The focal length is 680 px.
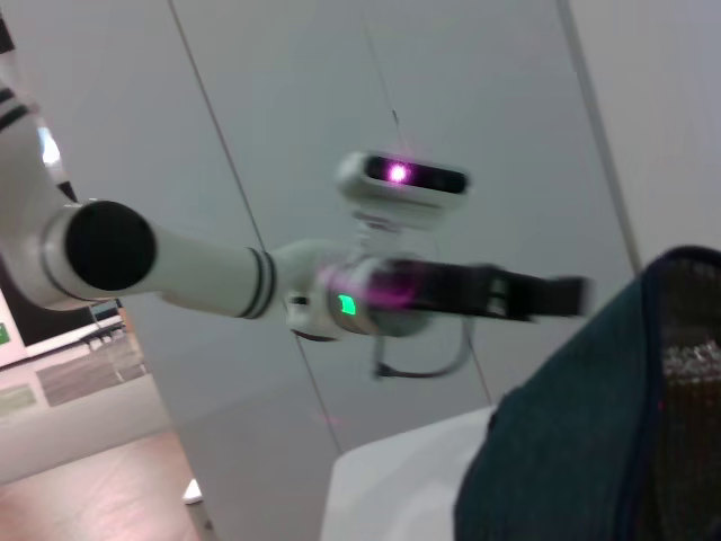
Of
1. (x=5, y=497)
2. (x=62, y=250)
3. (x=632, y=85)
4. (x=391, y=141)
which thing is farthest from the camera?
(x=5, y=497)

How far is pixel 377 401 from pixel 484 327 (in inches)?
11.64

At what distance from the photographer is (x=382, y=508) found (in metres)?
0.634

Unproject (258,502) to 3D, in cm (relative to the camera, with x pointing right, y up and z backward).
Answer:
(-25.7, -53.5, -161.0)

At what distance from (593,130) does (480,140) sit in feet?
0.669

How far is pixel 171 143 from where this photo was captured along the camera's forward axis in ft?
4.563

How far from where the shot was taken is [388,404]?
1.519 m

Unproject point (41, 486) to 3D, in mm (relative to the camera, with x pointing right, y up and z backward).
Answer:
(-1545, -1004, -3255)

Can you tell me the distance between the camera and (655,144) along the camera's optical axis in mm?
1050

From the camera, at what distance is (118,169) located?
1.423 meters

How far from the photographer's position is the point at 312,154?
4.436ft

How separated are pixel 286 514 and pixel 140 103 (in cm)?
97.3

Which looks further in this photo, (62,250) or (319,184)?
(319,184)

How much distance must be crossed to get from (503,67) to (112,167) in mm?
811

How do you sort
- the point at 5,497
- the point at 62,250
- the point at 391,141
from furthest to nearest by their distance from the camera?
1. the point at 5,497
2. the point at 391,141
3. the point at 62,250

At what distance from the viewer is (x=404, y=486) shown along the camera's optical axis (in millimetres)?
661

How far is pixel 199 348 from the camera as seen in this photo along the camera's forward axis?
4.994 ft

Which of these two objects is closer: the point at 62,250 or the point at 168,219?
the point at 62,250

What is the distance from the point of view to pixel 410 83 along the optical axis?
4.237 ft

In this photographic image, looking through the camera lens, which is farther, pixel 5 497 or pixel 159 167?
pixel 5 497

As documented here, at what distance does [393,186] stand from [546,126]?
2.701 feet

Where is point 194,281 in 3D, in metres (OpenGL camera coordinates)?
(-0.147, -0.006, -0.578)

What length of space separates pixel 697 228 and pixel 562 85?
0.394 meters
